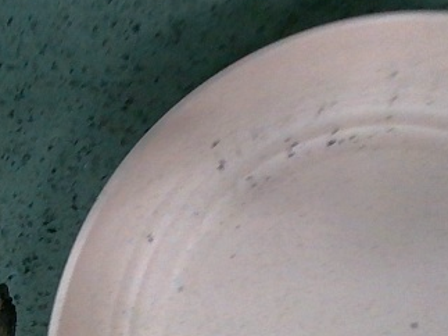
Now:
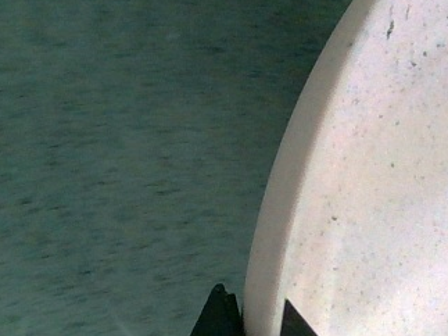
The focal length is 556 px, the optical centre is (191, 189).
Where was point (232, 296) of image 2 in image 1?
on the gripper
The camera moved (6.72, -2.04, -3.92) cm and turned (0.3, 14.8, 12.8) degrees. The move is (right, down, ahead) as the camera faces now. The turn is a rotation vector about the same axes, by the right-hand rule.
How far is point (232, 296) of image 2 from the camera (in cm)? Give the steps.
In image 1: it moves with the camera, so can't triangulate
Estimated depth ~ 9.4 cm
